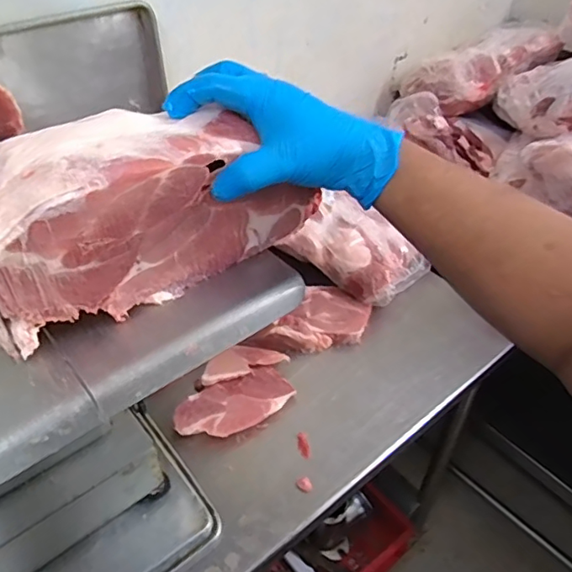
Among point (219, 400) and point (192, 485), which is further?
point (219, 400)

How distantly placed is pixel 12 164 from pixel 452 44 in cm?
125.6

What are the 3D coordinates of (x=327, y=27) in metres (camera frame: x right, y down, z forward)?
(0.085, -0.527, 1.103)

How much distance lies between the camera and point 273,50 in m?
1.033

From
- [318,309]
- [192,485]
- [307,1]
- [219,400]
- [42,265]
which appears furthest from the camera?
[307,1]

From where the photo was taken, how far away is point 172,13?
34.49 inches

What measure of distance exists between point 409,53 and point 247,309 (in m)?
1.068

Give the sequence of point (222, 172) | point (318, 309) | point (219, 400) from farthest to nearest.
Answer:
point (318, 309) > point (219, 400) > point (222, 172)

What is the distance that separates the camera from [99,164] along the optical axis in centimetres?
35.4

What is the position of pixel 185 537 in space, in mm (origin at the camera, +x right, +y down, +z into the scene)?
(-121, 302, 649)

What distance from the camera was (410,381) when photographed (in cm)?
86.4

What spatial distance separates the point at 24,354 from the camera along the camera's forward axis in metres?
0.382

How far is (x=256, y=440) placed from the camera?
0.766 metres

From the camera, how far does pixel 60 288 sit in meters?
0.368

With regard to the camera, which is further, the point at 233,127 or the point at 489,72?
the point at 489,72

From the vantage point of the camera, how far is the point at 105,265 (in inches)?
14.99

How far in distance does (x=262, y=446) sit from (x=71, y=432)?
17.18 inches

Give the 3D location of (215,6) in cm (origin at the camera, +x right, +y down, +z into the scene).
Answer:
(-11.9, -47.5, 91.9)

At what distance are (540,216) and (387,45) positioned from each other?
98.7cm

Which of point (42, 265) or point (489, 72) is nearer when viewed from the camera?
point (42, 265)

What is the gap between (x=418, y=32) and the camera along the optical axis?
126.8cm

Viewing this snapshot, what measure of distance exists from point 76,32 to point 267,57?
14.43 inches

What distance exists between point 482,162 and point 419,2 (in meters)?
0.427
